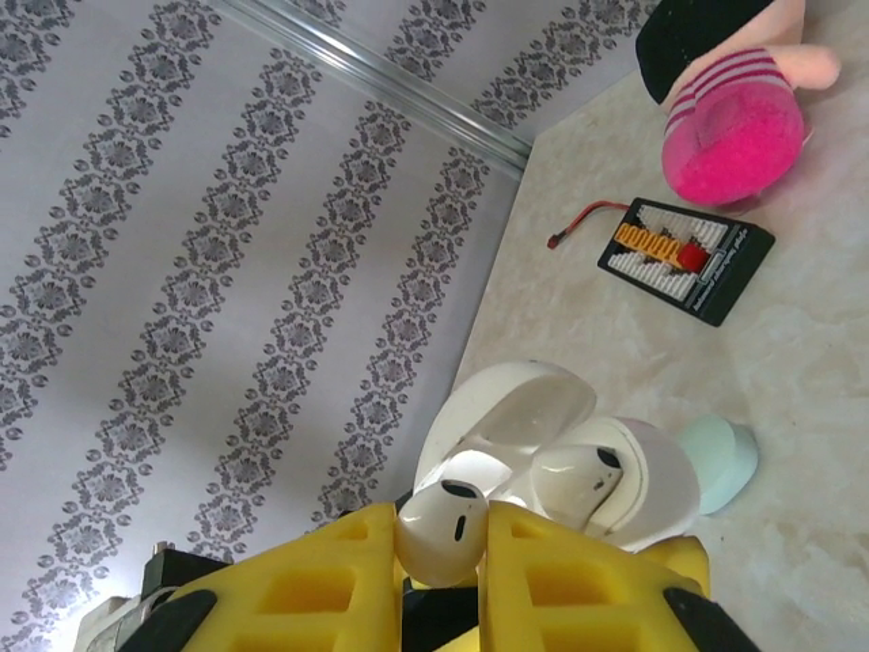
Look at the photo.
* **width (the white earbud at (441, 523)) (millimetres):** 14
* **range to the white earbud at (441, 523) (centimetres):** 8.0
